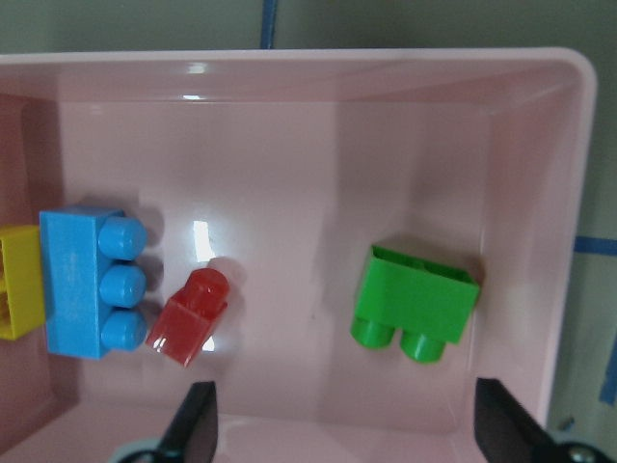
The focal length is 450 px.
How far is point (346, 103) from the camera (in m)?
0.27
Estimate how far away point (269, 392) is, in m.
0.32
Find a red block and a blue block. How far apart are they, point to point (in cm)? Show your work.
Red block: pixel (191, 313), depth ≈ 27.8 cm
Blue block: pixel (89, 243), depth ≈ 27.1 cm
Gap across the image ≈ 7.4 cm
Depth gap = 27.8 − 27.1 = 0.7 cm
Straight-line distance = √(gap across the image² + depth gap²) = √(7.4² + 0.7²) = 7.4 cm
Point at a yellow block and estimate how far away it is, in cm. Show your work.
Position in the image: (22, 301)
Edge pixels: (22, 226), (22, 335)
Size in pixels = 335 − 226 = 109 px
Real size ≈ 6.7 cm
Depth = focal length × real size ÷ size in pixels = 450 × 6.7 ÷ 109 = 27.7 cm
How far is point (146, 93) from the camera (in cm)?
25.9
